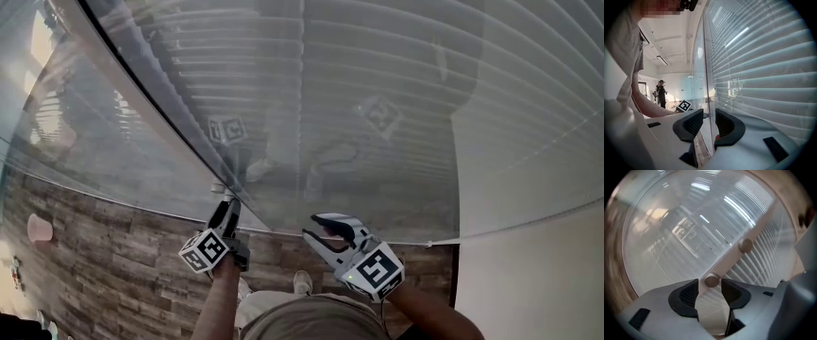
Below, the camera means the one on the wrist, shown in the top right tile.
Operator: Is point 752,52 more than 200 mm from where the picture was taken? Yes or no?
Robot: no
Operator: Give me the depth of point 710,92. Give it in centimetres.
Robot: Depth: 30.2 cm.
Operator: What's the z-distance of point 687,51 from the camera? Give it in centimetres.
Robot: It's roughly 273.5 cm from the lens.
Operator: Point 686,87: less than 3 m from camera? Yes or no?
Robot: no
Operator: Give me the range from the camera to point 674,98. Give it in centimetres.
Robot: Around 355.1 cm.
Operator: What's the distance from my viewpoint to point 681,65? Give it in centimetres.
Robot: Point 681,65 sits about 398.3 cm away.
